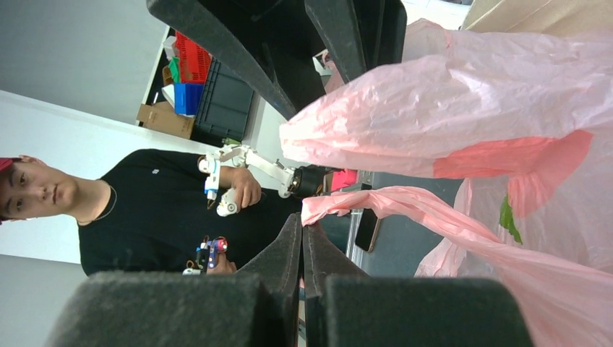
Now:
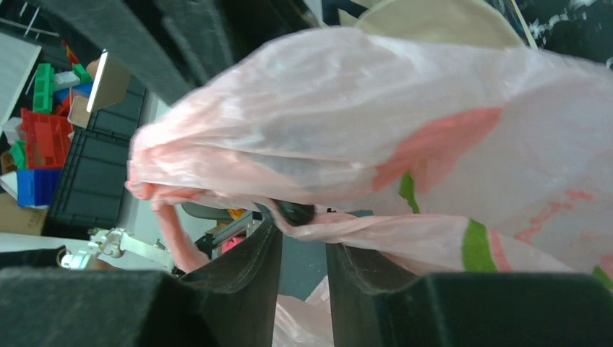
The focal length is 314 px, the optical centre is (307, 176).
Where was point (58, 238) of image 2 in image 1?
[201, 143]
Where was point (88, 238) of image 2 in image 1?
[222, 146]
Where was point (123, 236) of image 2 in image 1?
[249, 152]
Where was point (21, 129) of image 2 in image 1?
[175, 46]
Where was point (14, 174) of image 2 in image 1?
[171, 86]
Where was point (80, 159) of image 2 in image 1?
[217, 76]
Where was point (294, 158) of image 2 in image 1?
moved
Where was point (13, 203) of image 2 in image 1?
[171, 111]
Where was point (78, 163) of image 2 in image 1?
[216, 80]
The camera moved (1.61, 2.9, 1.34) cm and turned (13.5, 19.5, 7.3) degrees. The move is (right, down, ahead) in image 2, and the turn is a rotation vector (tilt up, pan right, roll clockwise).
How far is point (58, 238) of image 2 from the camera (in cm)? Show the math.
Match in image 1: (201, 143)
Lens distortion: small
Corrected for the turn = (201, 143) rotated by (-13.5, -19.5, -7.3) degrees = (59, 244)
Parallax in y = 244 - 238 = 6 px, too small to triangulate
Estimated depth ≈ 171.0 cm
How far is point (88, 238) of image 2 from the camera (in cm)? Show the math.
Match in image 1: (222, 146)
Lens distortion: small
Corrected for the turn = (222, 146) rotated by (-13.5, -19.5, -7.3) degrees = (89, 243)
Parallax in y = 243 - 238 = 5 px, too small to triangulate
Estimated depth ≈ 183.5 cm
